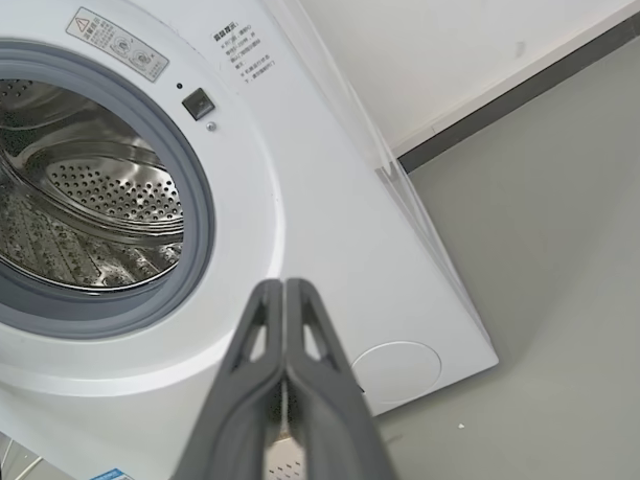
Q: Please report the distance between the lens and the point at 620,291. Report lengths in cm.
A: ~66.0 centimetres
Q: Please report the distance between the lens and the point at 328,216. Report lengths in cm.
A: ~50.5 centimetres
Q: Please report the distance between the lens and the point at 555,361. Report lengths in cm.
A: ~63.8 centimetres
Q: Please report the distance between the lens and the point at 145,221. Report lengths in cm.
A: ~93.6 centimetres
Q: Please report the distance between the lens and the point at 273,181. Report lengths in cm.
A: ~49.1 centimetres
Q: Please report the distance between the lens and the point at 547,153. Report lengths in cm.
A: ~93.1 centimetres
